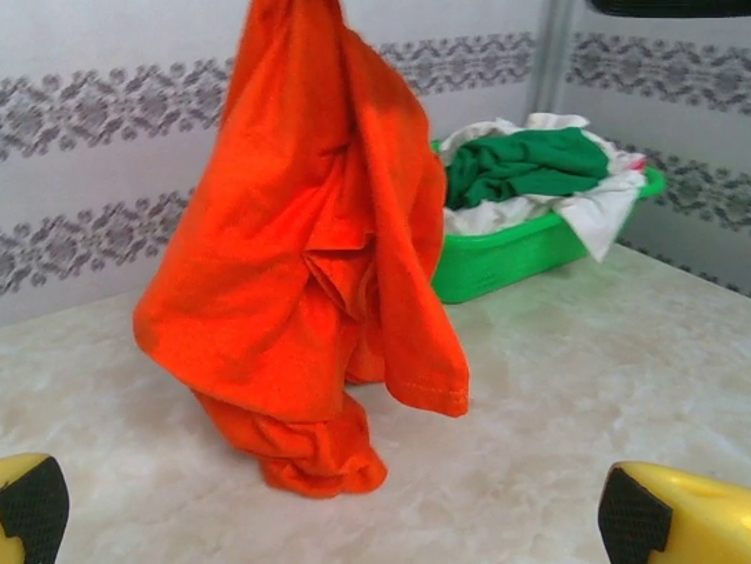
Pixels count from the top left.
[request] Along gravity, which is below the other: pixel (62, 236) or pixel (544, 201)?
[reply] Pixel (62, 236) is lower.
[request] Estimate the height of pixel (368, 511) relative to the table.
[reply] Its height is 0.0 inches.
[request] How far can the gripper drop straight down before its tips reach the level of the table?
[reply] The tips are 9.5 inches up.
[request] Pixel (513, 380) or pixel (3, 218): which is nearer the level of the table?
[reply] Pixel (513, 380) is lower.
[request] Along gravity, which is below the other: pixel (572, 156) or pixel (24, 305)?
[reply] Pixel (24, 305) is lower.
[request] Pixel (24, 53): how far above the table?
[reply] Its height is 10.1 inches.
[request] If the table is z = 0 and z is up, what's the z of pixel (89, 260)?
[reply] It's 1.9 inches up.
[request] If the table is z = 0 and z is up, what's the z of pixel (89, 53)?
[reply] Its height is 9.9 inches.
